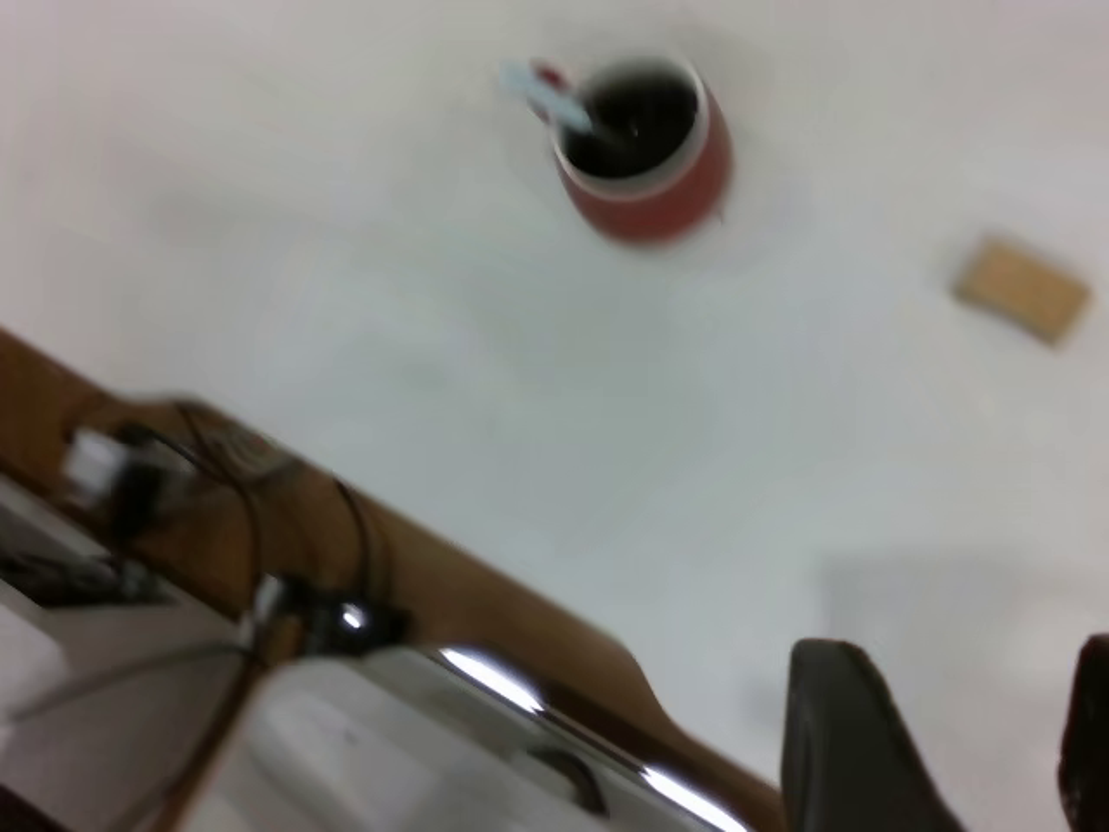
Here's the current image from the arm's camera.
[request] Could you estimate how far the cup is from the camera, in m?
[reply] about 0.540 m
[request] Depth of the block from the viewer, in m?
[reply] about 0.552 m
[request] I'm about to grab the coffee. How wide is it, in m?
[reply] about 0.053 m
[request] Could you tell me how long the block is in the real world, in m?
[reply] about 0.057 m
